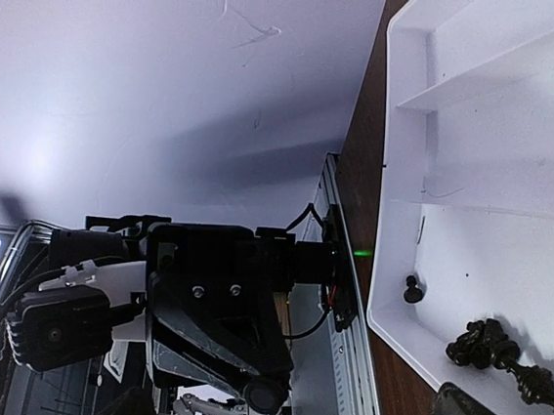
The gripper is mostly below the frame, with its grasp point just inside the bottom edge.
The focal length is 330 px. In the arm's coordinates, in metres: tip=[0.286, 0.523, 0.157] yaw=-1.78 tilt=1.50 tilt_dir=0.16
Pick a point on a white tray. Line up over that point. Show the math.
White tray: pixel (487, 214)
Spot straight below the gripper: (551, 382)
Error right in the picture: about 0.003 m
Error up in the picture: about 0.111 m
Picture right, in the arm's axes = (cos(yaw), sin(yaw)) = (cos(-1.78), sin(-1.78)) = (-0.208, -0.978)
Picture up, in the arm's axes = (-sin(yaw), cos(yaw)) = (0.978, -0.208)
Move = error right * picture right + error up * picture up = 0.003 * (-0.208, -0.978) + 0.111 * (0.978, -0.208) = (0.108, -0.026) m
Target = tip + move = (0.286, 0.523) + (0.108, -0.026) = (0.394, 0.497) m
Length of the move = sqrt(0.108^2 + (-0.026)^2) = 0.111 m
Lined up to begin with (within 0.02 m)? 0.111 >= 0.02, so no
